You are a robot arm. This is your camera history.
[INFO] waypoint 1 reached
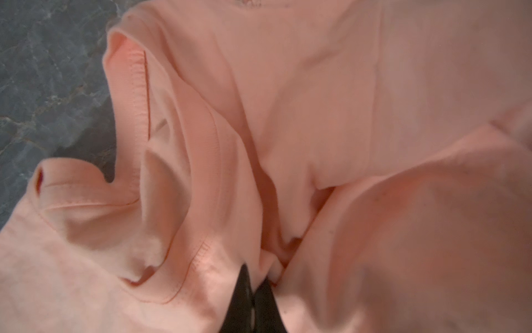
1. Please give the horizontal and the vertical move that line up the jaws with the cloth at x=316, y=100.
The move is 3.5 centimetres right and 7.2 centimetres up.
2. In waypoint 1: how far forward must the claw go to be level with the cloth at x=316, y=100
Still 4.1 centimetres.
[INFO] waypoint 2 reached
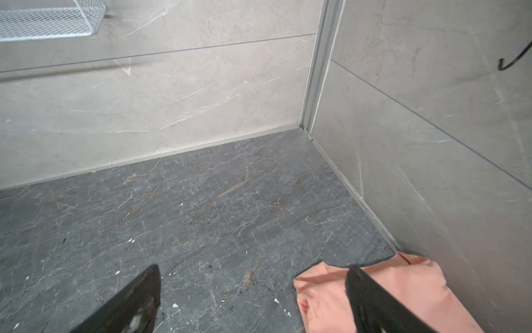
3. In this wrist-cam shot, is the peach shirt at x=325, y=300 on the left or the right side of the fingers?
Hmm, right.
